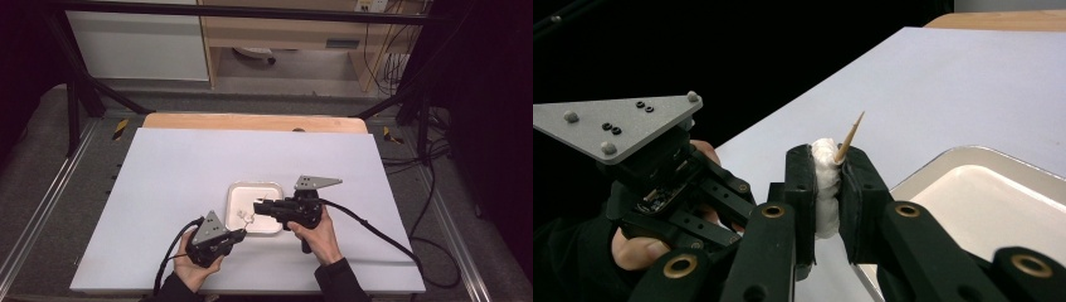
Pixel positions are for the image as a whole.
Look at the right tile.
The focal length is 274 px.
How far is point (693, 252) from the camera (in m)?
0.06
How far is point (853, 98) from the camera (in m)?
0.44
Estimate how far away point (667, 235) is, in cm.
16.7
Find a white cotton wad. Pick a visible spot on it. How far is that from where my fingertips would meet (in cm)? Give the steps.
Where the fingertips would meet: at (820, 166), depth ≈ 11.2 cm
White cotton wad: at (825, 182), depth ≈ 9.7 cm
Ahead = object depth − fingertip depth = 9.7 − 11.2 = -1.5 cm
Right of the fingertips ≈ 0.0 cm
Down from the fingertips ≈ 0.5 cm
Total distance = √(ahead² + right² + down²) = √((-1.5)² + 0.0² + 0.5²) = 1.6 cm
